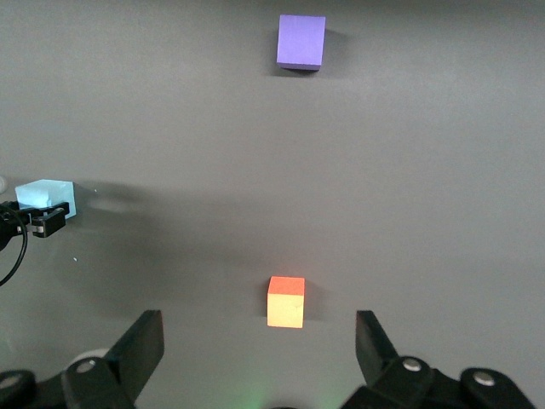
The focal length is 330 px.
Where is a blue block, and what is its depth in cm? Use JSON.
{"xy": [50, 196], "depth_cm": 54.1}
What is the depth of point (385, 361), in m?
0.112
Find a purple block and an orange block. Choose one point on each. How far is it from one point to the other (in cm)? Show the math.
Purple block: pixel (302, 42), depth ~ 43.4 cm
Orange block: pixel (287, 301), depth ~ 54.1 cm
Difference across the image ~ 37.3 cm
Depth difference = 54.1 - 43.4 = 10.7 cm
Distance = sqrt(difference across the image**2 + depth difference**2) = sqrt(37.3**2 + 10.7**2) = 38.8 cm
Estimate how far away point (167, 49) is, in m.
0.510
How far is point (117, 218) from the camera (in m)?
0.597
